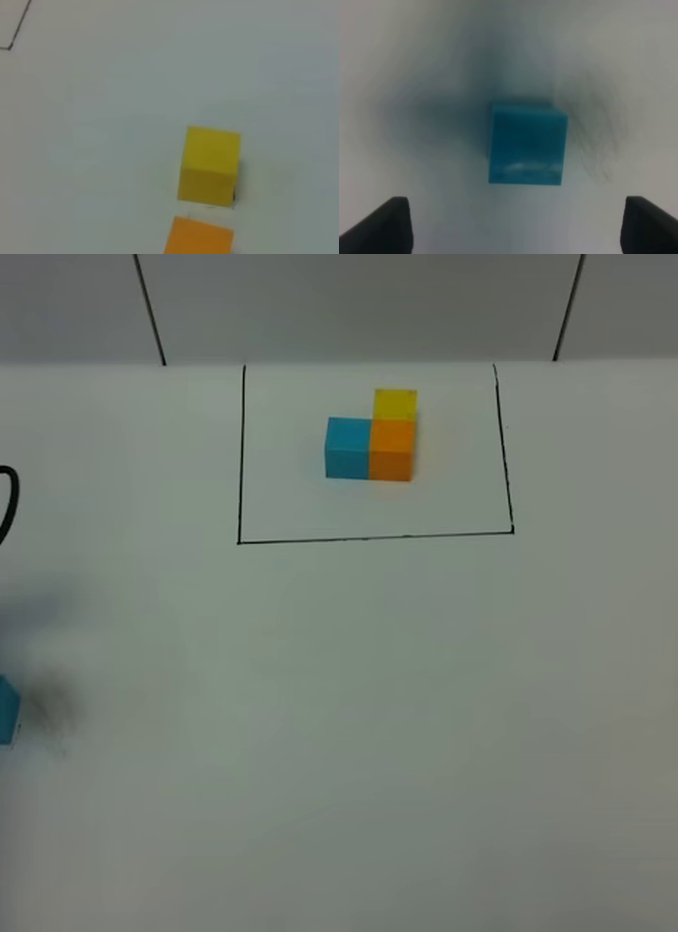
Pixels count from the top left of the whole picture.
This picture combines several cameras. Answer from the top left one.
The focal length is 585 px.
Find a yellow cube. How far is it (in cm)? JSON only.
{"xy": [208, 165], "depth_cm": 41.1}
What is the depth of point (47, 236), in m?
0.405
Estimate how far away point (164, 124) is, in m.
0.483
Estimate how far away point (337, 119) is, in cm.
50.8
